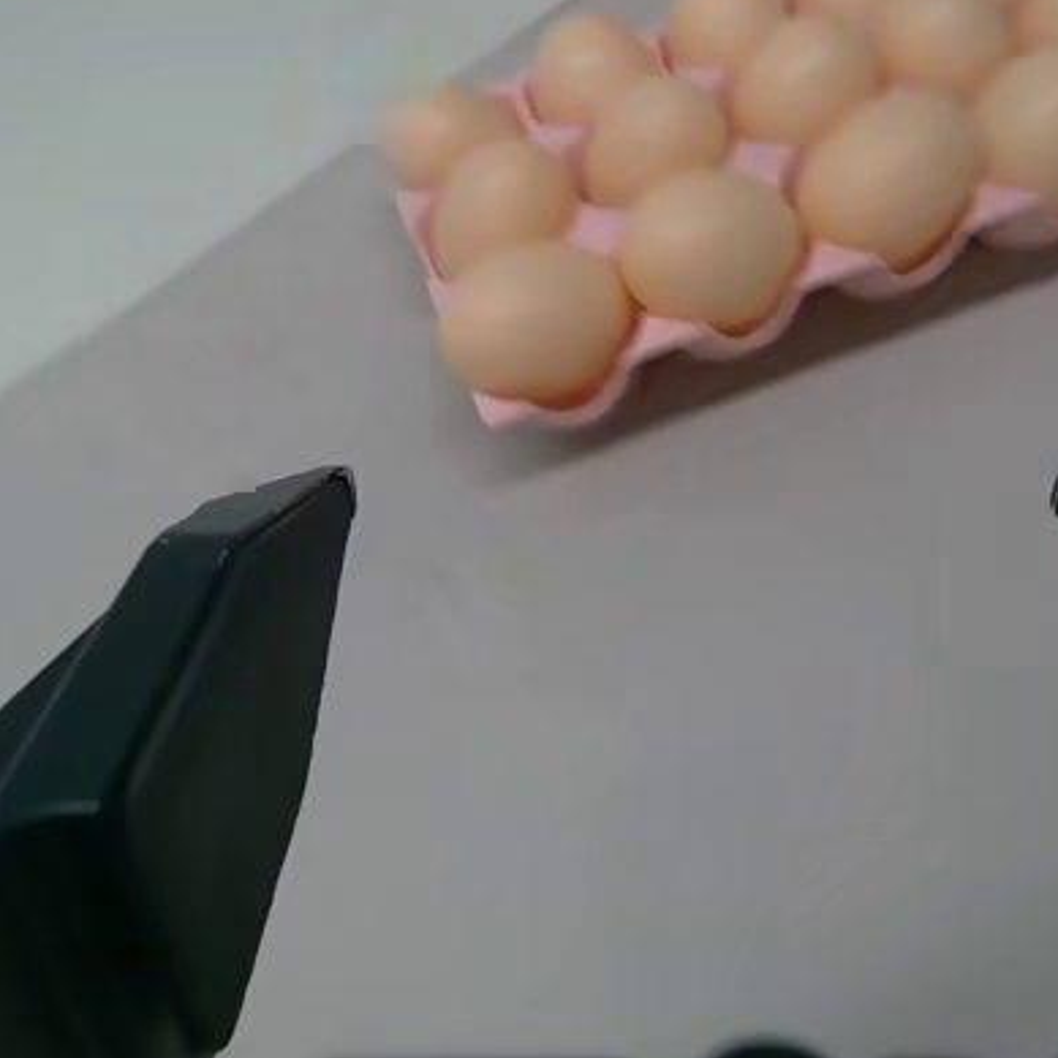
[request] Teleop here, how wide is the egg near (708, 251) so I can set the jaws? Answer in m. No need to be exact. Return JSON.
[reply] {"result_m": 0.04}
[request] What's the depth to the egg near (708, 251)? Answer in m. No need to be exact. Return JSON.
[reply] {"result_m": 0.25}
